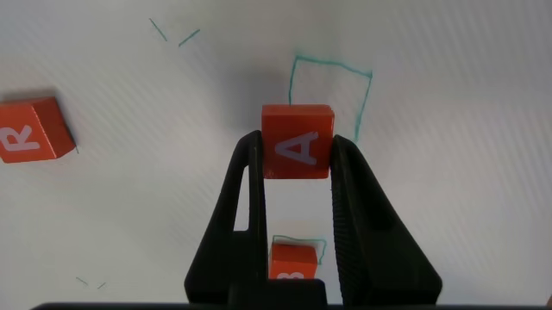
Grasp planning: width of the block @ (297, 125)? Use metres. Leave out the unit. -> 0.028
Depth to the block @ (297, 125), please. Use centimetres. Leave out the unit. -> 11.3
